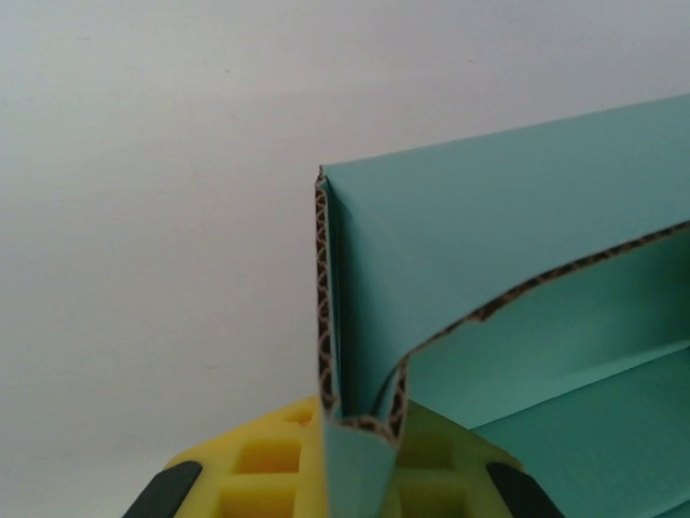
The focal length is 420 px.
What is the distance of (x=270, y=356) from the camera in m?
0.148

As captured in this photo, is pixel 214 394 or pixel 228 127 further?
pixel 228 127

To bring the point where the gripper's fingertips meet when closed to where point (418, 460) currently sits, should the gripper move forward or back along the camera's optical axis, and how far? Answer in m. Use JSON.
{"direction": "back", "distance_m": 0.021}

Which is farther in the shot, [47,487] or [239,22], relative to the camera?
[239,22]

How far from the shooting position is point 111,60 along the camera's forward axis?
17.1 cm

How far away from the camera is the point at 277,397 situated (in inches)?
5.72

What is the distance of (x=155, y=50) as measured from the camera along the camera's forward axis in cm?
17.4

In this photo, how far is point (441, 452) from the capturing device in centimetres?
6.9

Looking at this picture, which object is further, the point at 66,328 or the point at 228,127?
the point at 228,127

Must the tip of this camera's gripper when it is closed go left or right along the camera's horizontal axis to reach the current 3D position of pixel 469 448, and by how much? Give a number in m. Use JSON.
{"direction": "right", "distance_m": 0.018}

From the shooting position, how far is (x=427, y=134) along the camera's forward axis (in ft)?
0.572

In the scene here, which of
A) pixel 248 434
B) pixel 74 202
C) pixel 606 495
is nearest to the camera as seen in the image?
pixel 248 434

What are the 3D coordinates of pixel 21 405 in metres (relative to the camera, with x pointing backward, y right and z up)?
(-0.138, -0.106, -0.048)

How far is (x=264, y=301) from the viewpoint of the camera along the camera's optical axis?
0.501 feet

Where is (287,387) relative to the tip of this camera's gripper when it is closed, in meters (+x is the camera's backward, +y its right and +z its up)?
(-0.053, -0.021, -0.010)

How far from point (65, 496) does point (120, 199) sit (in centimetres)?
10.1

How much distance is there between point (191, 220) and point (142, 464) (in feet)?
0.277

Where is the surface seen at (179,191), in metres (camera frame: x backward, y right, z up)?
(-0.160, -0.061, 0.026)

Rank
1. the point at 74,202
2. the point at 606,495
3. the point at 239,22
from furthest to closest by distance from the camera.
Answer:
the point at 239,22
the point at 74,202
the point at 606,495

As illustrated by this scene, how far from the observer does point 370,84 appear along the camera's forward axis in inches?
7.00

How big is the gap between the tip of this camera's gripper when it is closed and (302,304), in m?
0.065

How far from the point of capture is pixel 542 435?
13.7cm

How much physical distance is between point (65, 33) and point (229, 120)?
0.257ft

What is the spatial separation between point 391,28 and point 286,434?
6.94 inches

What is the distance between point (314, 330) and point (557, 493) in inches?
3.68

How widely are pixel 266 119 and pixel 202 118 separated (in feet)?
0.084

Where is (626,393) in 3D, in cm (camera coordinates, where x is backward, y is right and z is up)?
(-14.3, 9.8, -4.6)
